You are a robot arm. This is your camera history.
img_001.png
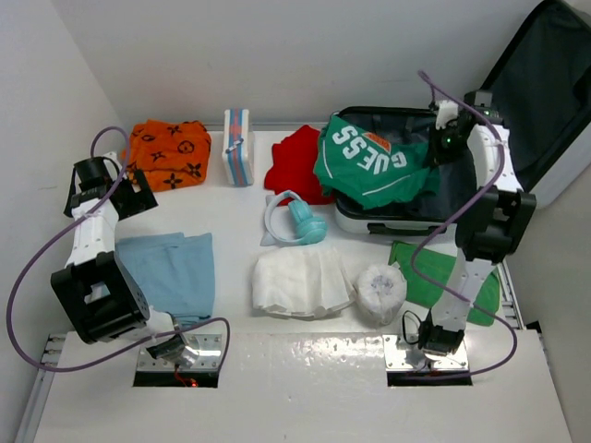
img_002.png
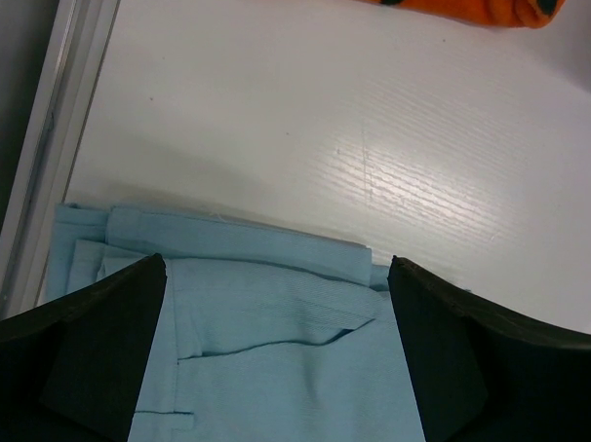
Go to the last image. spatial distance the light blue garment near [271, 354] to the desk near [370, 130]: 0.17 m
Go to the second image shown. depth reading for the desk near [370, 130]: 0.27 m
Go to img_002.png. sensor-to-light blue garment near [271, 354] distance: 0.27 m
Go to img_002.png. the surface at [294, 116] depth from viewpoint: 0.26 m
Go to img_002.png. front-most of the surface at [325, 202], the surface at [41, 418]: the surface at [41, 418]
